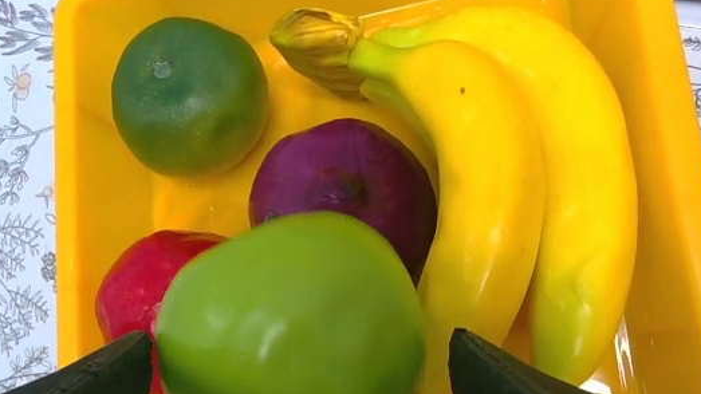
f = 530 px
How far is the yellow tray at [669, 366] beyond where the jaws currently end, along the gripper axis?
That'd be 0.5 in.

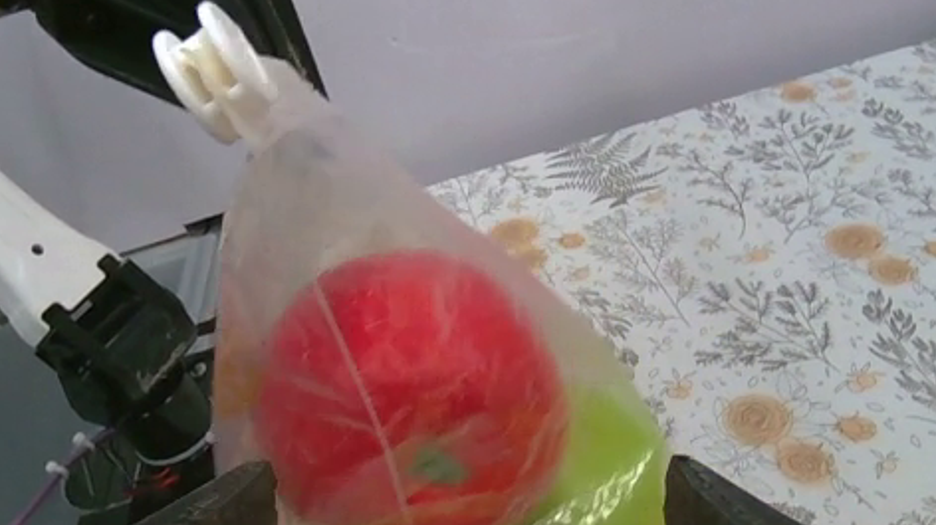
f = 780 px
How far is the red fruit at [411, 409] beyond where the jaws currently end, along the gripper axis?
That'd be 0.3 in.

